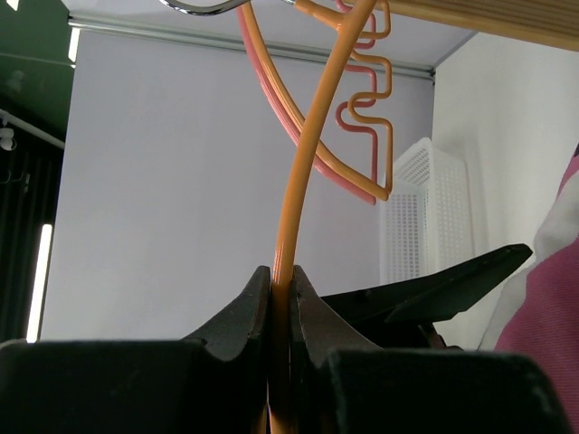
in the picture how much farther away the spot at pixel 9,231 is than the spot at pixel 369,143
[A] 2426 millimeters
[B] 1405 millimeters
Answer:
[B] 1405 millimeters
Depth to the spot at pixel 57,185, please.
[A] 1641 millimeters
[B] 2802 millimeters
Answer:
[B] 2802 millimeters
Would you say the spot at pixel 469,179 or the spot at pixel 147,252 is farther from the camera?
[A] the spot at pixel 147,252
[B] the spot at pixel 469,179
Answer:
[A] the spot at pixel 147,252
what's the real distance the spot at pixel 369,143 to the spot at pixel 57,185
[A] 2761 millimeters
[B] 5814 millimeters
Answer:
[A] 2761 millimeters
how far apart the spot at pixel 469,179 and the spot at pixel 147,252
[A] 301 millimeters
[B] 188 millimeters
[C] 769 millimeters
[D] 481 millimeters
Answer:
[C] 769 millimeters
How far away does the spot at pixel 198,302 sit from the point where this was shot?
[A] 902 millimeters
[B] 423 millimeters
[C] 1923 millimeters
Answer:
[A] 902 millimeters
